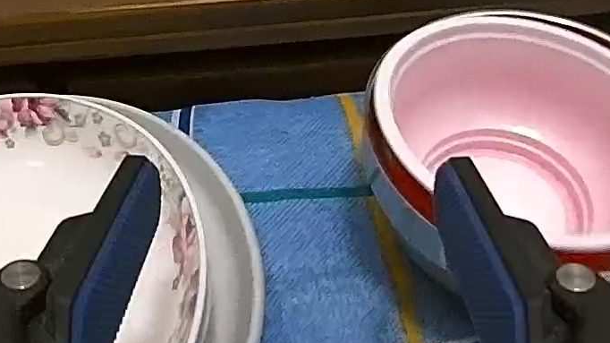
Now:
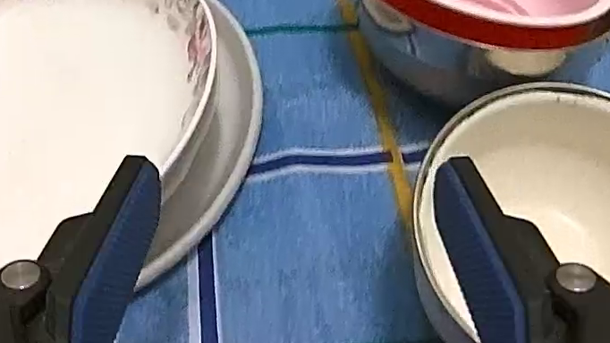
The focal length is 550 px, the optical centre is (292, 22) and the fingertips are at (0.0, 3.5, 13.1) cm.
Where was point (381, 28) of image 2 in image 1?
[408, 210]
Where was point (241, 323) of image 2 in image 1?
out of view
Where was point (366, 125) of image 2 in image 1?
[387, 325]
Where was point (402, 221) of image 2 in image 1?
out of view
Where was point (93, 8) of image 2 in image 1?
[61, 167]
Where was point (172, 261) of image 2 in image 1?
out of view
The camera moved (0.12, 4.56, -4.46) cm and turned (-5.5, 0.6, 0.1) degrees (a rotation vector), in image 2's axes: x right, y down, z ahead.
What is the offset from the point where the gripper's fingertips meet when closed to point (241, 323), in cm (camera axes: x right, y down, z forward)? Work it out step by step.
Match in image 1: out of view, so can't triangulate
Depth ≈ 16.3 cm
Right of the camera ≈ -1.7 cm
Down from the camera ≈ 10.0 cm
Offset = (right, down, depth) - fingertips = (-1.7, 10.0, 16.3) - (0.0, 3.5, 13.1) = (-1.7, 6.5, 3.2) cm
Between the fingers? no
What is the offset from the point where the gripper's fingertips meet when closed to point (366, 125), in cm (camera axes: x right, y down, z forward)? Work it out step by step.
Match in image 1: (387, 325)
Lens distortion: too large to triangulate
Depth ≈ 22.3 cm
Right of the camera = (x - centre x) × depth / focal length = (366 - 292) × 22.3 / 550 = 3.0 cm
Down from the camera = (y - centre y) × depth / focal length = (125 - 22) × 22.3 / 550 = 4.2 cm
Offset = (right, down, depth) - fingertips = (3.0, 4.2, 22.3) - (0.0, 3.5, 13.1) = (3.0, 0.7, 9.2) cm
Between the fingers? no
